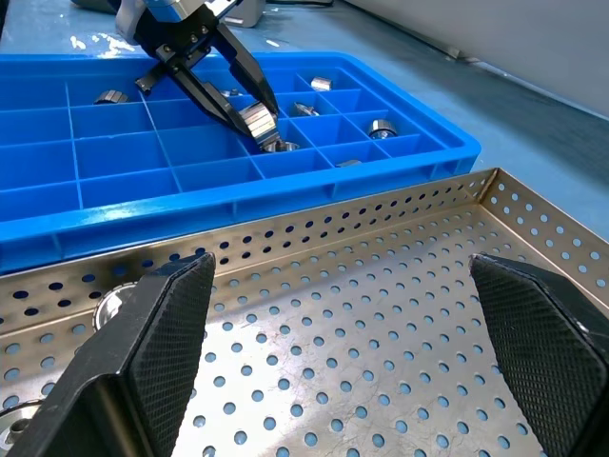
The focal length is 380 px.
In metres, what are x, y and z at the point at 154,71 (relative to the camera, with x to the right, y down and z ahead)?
(-0.119, -0.130, 0.306)

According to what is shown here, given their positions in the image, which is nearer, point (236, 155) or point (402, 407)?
point (402, 407)

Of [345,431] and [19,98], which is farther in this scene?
[19,98]

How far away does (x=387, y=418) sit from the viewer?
19.1 cm

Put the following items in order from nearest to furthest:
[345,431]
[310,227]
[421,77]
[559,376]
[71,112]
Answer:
1. [559,376]
2. [345,431]
3. [310,227]
4. [71,112]
5. [421,77]

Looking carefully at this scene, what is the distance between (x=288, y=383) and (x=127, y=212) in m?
0.122

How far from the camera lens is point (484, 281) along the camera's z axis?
9.2cm

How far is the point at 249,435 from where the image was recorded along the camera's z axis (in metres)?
0.176

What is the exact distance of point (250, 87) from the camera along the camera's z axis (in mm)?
310

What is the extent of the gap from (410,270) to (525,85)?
578mm

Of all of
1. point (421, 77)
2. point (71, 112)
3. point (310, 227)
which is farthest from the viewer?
point (421, 77)

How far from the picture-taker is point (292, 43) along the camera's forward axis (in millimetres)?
661

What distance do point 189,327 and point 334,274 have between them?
0.184m

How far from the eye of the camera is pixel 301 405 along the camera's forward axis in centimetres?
19.0

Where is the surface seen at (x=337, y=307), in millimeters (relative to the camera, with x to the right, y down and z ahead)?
(25, 50, 238)

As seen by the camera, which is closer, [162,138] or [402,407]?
[402,407]

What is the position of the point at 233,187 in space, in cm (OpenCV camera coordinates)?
(-3.8, -2.5, 22.0)

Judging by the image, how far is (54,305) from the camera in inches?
7.77

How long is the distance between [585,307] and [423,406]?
15.4cm

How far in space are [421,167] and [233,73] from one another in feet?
0.569

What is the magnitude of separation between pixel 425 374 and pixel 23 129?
339mm

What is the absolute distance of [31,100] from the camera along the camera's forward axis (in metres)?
0.327

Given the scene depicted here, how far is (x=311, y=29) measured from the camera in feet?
2.434
